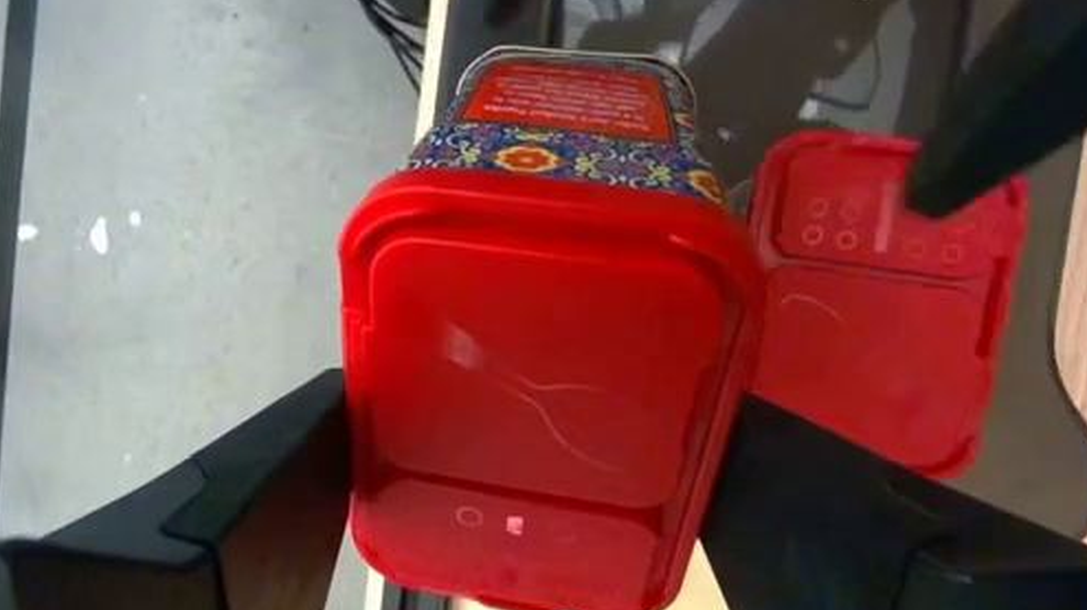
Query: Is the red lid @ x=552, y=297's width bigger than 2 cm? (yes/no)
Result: Yes.
